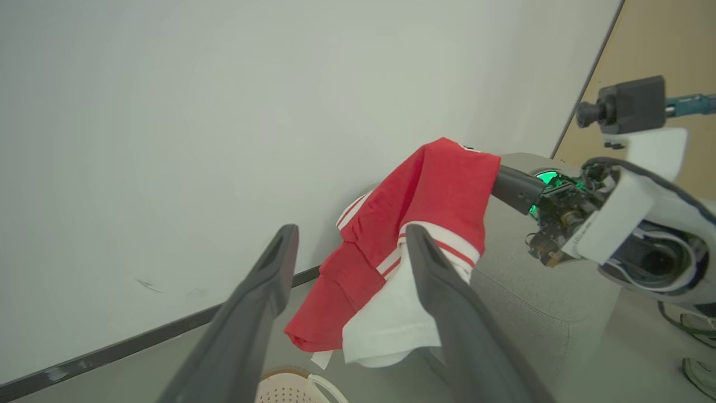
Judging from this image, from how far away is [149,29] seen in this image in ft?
1.190

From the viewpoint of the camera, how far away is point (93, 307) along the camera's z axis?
0.479 metres

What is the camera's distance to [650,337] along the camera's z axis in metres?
0.790

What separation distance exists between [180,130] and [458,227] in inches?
17.97

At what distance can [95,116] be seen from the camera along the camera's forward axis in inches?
14.51

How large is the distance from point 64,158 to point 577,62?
189.9 cm

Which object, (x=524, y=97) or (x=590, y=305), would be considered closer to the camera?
(x=590, y=305)

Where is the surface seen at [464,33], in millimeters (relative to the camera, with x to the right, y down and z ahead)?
(294, -436, 740)

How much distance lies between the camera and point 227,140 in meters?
0.498

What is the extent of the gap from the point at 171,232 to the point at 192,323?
0.258 m

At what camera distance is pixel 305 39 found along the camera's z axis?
1.635 ft

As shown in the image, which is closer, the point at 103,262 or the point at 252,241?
the point at 103,262

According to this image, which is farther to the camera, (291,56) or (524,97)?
(524,97)

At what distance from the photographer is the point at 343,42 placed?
546mm

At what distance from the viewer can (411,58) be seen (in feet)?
2.197

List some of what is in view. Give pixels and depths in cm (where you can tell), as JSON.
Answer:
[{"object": "shoe", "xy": [699, 378]}, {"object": "hanging garment", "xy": [442, 184], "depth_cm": 19.9}]

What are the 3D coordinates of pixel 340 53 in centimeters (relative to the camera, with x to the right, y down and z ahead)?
(-3.1, -28.2, 55.3)

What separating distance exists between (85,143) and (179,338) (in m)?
0.460
